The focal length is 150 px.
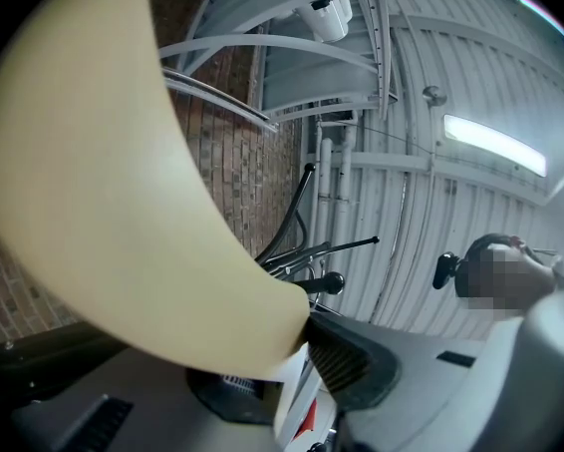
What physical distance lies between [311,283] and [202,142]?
72.1 cm

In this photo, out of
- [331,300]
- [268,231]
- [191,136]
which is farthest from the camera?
[331,300]

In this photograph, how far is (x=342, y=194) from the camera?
117.4 cm

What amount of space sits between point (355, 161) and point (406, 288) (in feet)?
4.784

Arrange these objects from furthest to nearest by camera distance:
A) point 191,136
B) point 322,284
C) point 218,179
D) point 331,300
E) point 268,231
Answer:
point 331,300 → point 268,231 → point 218,179 → point 191,136 → point 322,284

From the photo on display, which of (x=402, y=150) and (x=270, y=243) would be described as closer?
(x=270, y=243)

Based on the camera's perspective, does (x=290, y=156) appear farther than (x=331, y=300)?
No

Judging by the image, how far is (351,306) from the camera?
5.441 feet

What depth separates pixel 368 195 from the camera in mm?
1423

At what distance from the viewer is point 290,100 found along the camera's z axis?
62.5 centimetres

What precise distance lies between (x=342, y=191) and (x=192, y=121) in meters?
1.089

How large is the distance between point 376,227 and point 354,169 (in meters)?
0.666

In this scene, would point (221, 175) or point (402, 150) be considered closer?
point (221, 175)

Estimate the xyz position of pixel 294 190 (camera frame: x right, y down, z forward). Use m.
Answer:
(0.111, -0.327, 1.349)

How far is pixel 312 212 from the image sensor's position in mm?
1323

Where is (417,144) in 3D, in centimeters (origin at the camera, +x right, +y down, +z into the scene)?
(130.0, -83.4, 107.3)

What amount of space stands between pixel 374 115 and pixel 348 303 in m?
2.214

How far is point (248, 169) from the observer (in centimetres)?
84.4

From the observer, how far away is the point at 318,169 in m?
1.235

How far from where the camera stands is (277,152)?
1.052 meters

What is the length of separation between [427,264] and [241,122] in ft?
6.634

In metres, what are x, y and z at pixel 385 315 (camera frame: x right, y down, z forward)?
(1.251, 1.077, 1.410)

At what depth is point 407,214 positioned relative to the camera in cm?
122.5
